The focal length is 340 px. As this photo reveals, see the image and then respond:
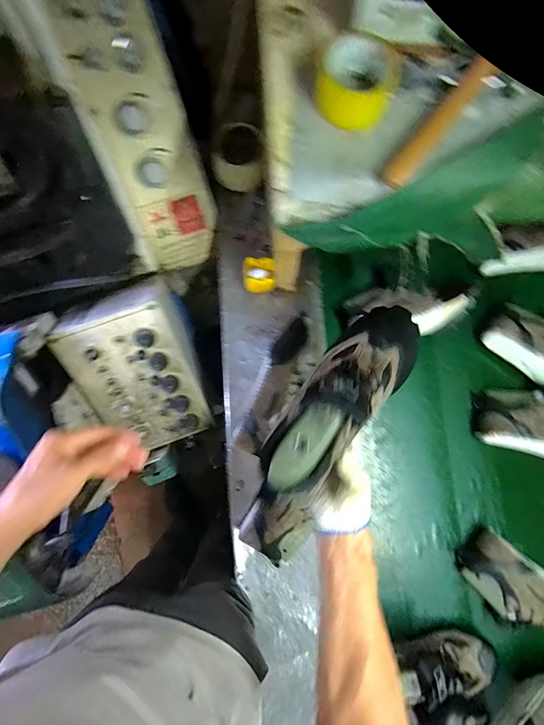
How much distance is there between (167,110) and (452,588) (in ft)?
3.795

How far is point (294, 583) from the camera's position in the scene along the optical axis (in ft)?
2.238

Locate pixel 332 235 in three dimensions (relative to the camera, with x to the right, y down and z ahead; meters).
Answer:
(0.092, -0.193, 0.516)

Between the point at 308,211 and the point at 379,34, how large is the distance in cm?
23.2

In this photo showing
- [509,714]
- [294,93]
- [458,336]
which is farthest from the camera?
[458,336]

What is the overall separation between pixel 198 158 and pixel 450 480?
3.000 feet

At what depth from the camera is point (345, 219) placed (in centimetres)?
48.7

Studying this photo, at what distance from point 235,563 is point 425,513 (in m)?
0.422

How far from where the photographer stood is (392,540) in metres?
0.741

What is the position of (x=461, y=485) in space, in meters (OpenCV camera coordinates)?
(0.414, 0.269, 0.742)

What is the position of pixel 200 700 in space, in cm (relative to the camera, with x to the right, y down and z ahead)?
(-7.9, 37.3, 37.4)

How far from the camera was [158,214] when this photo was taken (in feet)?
2.617

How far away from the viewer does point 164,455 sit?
823 millimetres

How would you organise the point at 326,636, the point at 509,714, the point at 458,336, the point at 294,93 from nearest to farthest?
1. the point at 326,636
2. the point at 294,93
3. the point at 509,714
4. the point at 458,336

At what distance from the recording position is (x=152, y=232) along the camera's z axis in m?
0.808

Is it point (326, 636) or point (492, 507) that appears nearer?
point (326, 636)

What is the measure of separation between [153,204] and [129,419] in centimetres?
49.7

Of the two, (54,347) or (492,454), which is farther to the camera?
(492,454)

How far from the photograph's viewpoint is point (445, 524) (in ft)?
2.419

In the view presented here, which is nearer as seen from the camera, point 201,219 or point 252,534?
point 252,534

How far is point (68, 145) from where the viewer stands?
2.156ft

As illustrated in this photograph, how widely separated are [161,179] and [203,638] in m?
0.855

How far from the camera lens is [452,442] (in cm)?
75.0
